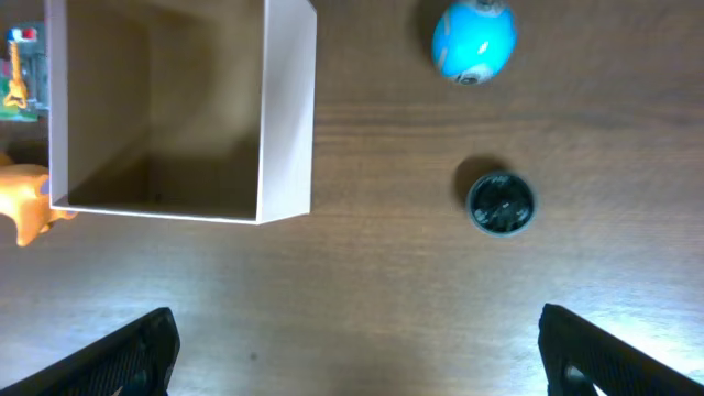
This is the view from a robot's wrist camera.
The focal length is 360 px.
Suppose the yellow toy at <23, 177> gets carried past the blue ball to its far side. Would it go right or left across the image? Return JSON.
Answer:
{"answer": "right"}
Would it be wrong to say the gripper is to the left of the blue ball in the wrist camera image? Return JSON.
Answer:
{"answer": "no"}
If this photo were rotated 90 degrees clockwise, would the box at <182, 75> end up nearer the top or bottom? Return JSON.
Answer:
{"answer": "top"}
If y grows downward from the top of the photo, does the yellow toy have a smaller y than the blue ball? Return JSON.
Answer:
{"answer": "no"}
